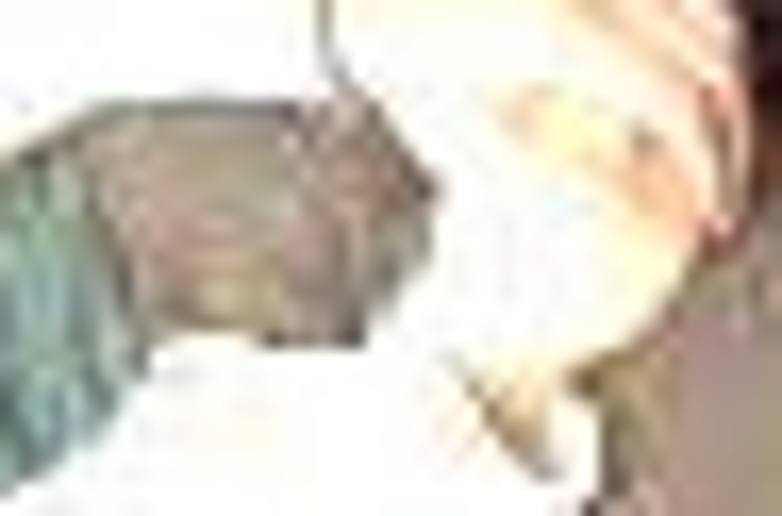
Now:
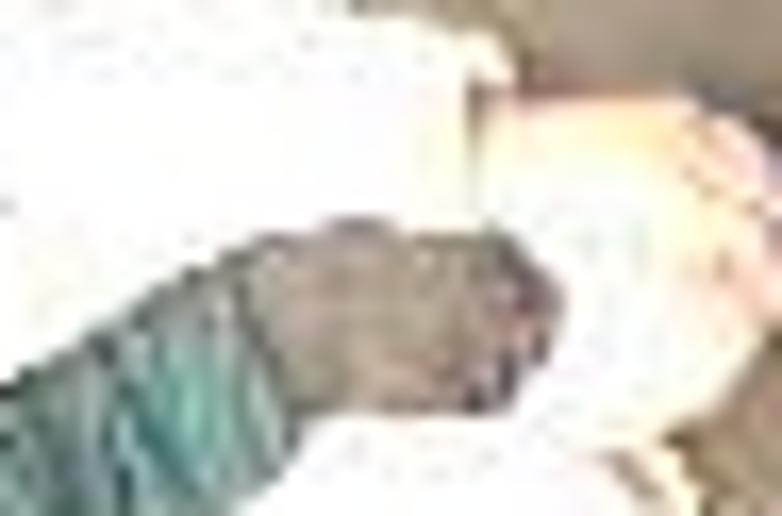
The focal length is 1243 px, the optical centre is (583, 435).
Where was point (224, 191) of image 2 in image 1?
[40, 55]
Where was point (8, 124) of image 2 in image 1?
out of view
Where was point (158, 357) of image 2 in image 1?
out of view
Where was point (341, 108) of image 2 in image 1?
out of view
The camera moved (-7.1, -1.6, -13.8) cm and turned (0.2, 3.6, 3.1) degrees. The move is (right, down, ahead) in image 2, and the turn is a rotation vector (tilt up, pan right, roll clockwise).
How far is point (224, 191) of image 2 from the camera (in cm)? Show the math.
Match in image 1: (40, 55)
Lens distortion: too large to triangulate
Estimated depth: about 55.4 cm
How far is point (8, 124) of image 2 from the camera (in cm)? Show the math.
Match in image 1: out of view, so can't triangulate
Estimated depth: about 56.9 cm
